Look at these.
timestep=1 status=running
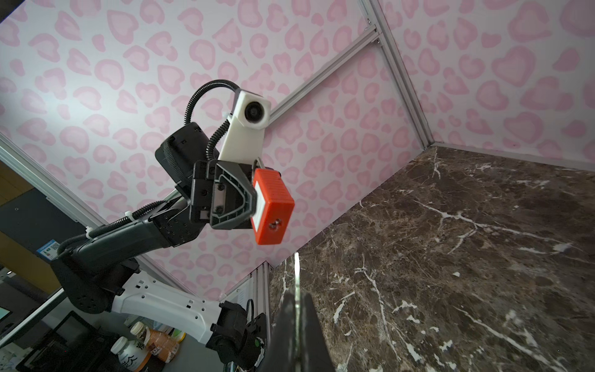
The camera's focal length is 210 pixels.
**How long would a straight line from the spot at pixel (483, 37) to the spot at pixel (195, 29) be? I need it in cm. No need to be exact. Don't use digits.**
sixty-nine centimetres

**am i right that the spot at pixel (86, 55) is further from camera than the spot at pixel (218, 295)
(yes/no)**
no

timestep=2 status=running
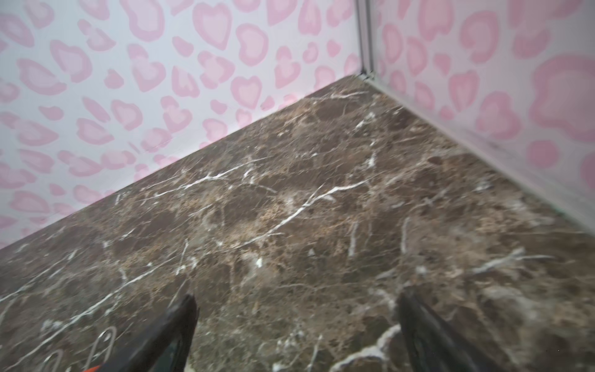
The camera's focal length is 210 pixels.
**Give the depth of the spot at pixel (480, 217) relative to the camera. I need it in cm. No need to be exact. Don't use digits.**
twenty-one centimetres

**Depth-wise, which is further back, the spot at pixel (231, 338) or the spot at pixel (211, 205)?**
the spot at pixel (211, 205)

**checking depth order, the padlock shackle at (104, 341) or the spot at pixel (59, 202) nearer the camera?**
the padlock shackle at (104, 341)

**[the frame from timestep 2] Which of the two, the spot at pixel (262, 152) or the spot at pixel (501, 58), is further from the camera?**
the spot at pixel (262, 152)

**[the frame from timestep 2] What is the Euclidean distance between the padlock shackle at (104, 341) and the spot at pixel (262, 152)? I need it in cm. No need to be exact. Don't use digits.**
thirty-four centimetres

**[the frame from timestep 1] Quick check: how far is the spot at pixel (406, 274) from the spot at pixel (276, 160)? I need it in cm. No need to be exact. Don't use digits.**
forty-eight centimetres

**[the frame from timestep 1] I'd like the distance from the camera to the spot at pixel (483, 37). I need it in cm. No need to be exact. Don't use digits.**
forty-three centimetres

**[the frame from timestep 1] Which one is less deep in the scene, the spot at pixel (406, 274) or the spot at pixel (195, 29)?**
the spot at pixel (406, 274)

